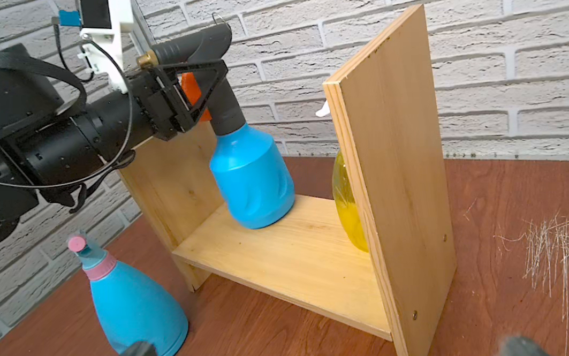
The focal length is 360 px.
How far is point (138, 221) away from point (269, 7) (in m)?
0.51

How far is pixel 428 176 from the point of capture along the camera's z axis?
0.32 metres

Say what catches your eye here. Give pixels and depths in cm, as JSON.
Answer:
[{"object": "shelf rack", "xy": [282, 267], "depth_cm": 44.4}, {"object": "blue pressure sprayer", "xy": [251, 185], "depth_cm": 47.5}, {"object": "slim light-blue spray bottle", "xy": [134, 307], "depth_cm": 46.6}]

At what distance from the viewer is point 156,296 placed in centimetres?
48.9

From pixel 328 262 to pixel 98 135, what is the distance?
0.27 metres

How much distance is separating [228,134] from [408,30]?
27.2 cm

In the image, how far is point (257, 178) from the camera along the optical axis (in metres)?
0.47

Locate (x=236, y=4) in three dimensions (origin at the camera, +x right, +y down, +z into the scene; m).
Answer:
(-0.092, -0.328, 0.728)

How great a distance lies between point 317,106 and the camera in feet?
2.50

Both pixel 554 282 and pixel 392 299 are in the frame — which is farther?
pixel 554 282

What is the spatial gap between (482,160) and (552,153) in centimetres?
11.3

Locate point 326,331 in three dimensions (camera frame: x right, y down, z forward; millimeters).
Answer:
(52, 171, 441)

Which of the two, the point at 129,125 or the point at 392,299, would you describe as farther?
the point at 129,125

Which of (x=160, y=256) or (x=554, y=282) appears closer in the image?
(x=554, y=282)

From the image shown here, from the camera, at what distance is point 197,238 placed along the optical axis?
0.56m

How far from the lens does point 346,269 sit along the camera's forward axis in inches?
15.81

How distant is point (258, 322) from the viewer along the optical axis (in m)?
0.49

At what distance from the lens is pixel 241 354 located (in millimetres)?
463
